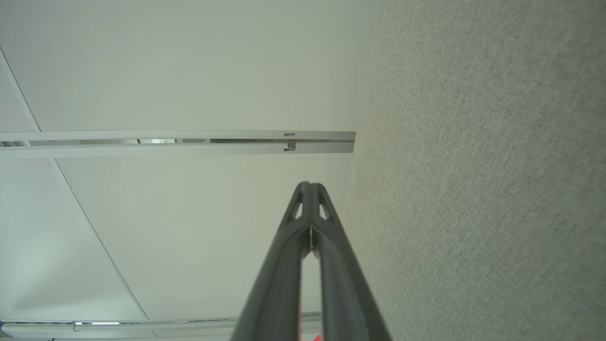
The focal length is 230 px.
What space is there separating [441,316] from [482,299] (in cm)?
5.4

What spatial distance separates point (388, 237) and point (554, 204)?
0.193m

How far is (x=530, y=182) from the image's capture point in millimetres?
123

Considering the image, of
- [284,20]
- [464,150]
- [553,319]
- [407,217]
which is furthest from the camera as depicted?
[284,20]

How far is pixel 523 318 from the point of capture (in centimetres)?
12.6

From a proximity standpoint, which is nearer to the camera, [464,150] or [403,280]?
[464,150]

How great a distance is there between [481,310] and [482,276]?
2.4 centimetres

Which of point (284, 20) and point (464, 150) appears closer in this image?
point (464, 150)

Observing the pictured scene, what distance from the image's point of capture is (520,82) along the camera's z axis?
0.128 metres

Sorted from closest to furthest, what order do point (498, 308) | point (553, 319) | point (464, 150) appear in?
1. point (553, 319)
2. point (498, 308)
3. point (464, 150)

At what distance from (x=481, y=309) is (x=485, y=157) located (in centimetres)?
10.4

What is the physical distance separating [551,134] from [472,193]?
0.203 feet

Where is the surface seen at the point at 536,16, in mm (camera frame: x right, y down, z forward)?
(127, -82, 118)

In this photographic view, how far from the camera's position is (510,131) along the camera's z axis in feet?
0.443

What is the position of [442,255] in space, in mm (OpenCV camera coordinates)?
(118, 72, 193)

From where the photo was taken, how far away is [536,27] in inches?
4.66

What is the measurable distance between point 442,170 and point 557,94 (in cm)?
9.4

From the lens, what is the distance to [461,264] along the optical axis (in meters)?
0.173

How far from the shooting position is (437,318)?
0.655ft

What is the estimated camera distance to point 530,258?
123 millimetres

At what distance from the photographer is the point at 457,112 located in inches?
7.04

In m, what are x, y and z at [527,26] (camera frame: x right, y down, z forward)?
(0.126, -0.080, 0.123)

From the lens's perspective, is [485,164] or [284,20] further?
[284,20]
